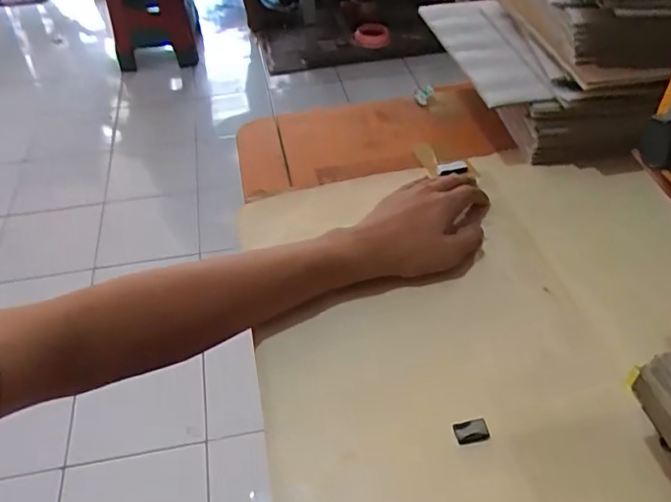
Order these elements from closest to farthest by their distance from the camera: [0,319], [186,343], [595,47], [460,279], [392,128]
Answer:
[0,319], [186,343], [460,279], [595,47], [392,128]

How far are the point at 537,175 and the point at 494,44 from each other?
184mm

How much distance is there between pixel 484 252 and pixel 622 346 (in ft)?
0.454

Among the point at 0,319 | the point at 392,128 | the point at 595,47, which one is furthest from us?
the point at 392,128

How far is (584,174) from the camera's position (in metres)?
0.619

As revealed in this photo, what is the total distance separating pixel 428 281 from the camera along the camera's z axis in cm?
51.0

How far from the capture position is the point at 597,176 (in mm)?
607

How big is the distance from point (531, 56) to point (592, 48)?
69 mm

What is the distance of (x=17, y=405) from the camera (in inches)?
15.41

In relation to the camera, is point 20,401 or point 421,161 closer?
point 20,401

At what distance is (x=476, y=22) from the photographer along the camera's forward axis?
0.724 m

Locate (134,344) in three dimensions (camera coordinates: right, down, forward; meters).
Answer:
(-0.151, 0.071, 0.431)

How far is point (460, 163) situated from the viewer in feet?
2.056

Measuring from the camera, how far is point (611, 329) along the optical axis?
1.561 feet

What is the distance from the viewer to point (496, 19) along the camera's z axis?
2.457 feet

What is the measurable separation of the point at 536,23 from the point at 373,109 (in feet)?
0.736

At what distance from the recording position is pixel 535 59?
596 millimetres

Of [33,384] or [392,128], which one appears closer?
[33,384]

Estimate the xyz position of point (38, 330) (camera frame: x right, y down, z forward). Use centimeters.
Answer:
(-19.9, 5.4, 38.3)

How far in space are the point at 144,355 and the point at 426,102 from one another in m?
0.495

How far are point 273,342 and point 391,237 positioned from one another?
133 millimetres

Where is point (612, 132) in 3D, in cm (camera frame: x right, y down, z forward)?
(30.6, -13.0, 63.2)

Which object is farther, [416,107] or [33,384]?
[416,107]
